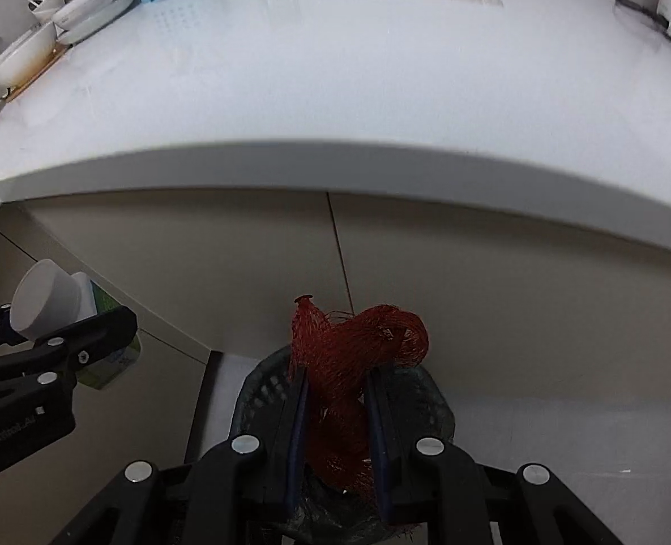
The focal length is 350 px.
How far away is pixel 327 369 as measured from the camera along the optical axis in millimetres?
112

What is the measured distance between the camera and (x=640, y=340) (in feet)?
0.999

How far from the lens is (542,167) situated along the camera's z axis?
139 mm

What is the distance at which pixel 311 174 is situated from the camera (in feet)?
0.591

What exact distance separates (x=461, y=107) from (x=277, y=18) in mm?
203

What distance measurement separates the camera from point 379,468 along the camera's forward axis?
71 millimetres

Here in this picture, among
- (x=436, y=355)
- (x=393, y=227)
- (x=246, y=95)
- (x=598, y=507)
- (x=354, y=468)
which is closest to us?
(x=354, y=468)

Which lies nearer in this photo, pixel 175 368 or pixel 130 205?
pixel 130 205

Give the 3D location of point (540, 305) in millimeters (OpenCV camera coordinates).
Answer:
(196, 29, 293)

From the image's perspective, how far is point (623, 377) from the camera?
44.6 cm

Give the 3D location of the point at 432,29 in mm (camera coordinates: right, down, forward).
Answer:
(72, -185, 210)

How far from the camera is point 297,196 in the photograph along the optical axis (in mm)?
233

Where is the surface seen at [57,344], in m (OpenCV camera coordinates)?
(-0.101, 0.024, 0.095)

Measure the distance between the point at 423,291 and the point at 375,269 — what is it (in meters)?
0.055

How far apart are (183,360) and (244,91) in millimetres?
738

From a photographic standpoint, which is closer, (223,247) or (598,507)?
(223,247)

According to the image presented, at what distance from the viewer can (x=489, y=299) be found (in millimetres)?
306

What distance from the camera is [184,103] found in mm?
198

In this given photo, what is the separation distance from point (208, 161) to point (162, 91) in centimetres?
9.8

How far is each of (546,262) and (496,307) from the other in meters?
0.095

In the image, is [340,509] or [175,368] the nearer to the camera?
[340,509]

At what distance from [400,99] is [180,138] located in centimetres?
12.5

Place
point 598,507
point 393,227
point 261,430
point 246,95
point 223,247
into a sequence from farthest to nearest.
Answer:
1. point 598,507
2. point 223,247
3. point 393,227
4. point 246,95
5. point 261,430
